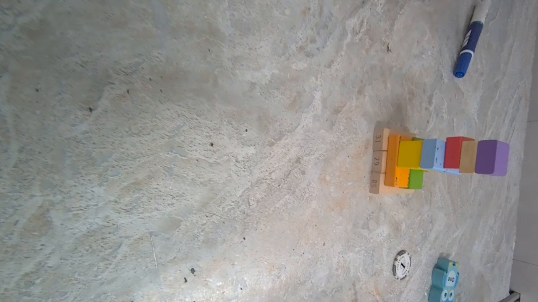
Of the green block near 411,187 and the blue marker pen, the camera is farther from the blue marker pen.
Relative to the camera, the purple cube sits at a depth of 23.7 cm.
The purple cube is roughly 3.1 cm across.
